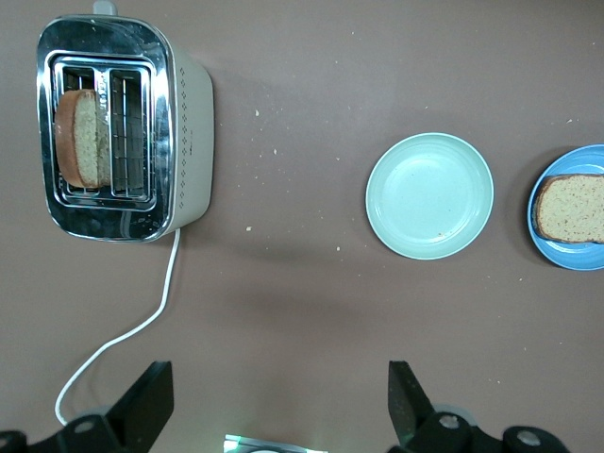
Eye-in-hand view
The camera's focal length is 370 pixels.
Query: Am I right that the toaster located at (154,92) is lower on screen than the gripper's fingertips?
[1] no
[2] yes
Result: 1
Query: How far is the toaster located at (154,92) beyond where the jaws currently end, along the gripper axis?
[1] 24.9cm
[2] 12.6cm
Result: 1
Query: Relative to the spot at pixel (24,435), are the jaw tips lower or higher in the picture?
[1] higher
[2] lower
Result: 1
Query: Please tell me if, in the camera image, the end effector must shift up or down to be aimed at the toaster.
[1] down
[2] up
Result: 2
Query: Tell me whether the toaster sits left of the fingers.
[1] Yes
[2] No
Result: 1
